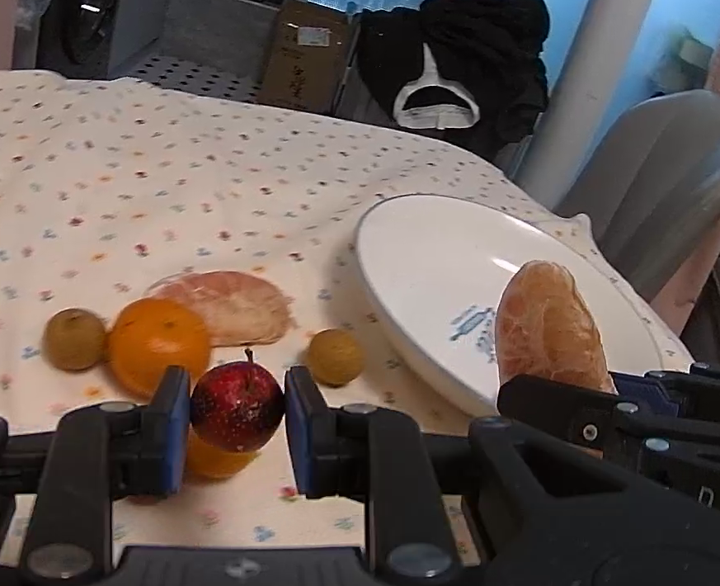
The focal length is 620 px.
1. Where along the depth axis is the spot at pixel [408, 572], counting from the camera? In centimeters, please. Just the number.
6.3
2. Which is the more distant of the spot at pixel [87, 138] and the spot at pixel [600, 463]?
spot at pixel [87, 138]
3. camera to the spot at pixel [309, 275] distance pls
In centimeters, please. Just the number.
34.8
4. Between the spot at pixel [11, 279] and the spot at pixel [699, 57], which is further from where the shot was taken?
spot at pixel [699, 57]
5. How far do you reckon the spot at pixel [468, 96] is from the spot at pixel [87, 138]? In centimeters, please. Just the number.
97.0
